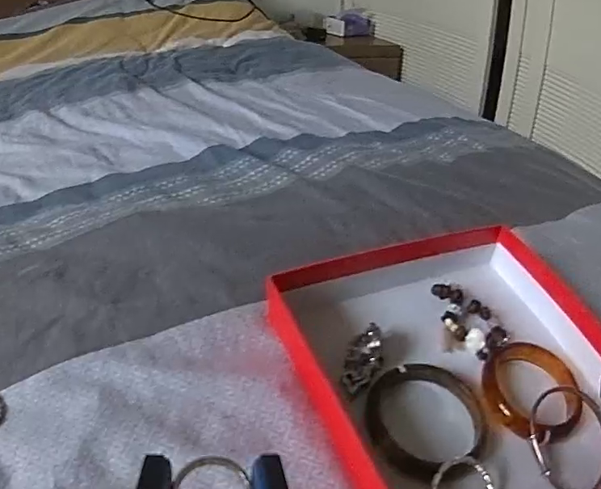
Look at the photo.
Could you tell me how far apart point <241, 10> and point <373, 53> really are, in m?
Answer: 0.58 m or so.
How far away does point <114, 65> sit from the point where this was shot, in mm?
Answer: It's 960 mm away.
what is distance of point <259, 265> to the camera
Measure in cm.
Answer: I'd estimate 37 cm.
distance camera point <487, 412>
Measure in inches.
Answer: I'd estimate 11 in.
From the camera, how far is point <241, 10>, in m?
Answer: Depth: 1.31 m.
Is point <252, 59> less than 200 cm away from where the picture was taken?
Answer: yes
